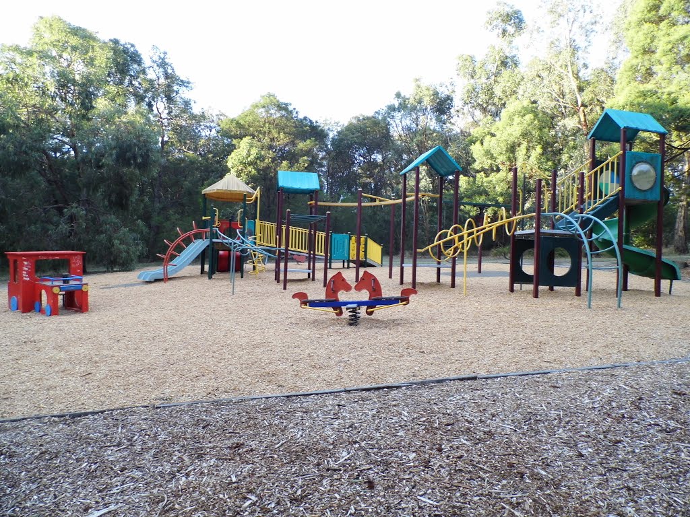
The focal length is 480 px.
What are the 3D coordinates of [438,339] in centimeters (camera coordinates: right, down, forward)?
(98, 85, 507)

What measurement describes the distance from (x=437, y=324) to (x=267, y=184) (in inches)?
888

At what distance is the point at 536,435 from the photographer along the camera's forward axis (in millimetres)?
2551

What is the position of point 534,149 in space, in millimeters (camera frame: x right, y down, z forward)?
(8450, -4848, 21562)

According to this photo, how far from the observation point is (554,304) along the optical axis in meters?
7.65

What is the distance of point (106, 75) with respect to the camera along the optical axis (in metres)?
22.4

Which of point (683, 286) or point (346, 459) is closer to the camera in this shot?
point (346, 459)

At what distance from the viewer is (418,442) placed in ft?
8.16

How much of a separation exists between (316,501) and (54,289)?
6398 millimetres

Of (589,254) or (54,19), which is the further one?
(54,19)

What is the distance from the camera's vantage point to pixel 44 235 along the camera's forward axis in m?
16.0

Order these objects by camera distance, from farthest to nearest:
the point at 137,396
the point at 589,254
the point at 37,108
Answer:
the point at 37,108, the point at 589,254, the point at 137,396

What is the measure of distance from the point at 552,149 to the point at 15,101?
21027mm

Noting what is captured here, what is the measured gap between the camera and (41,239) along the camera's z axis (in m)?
16.0

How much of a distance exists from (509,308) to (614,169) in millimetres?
3936

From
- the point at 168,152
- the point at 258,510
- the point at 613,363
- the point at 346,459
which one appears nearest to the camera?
the point at 258,510

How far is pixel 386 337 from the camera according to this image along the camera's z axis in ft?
17.0

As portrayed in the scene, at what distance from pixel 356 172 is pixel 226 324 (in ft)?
93.2

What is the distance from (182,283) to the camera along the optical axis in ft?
38.7

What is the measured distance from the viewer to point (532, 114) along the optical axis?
70.2 ft

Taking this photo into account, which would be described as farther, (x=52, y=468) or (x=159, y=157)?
(x=159, y=157)

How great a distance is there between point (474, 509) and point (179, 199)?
26550 mm

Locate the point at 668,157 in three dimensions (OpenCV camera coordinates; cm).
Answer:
(1041, -327, 1560)
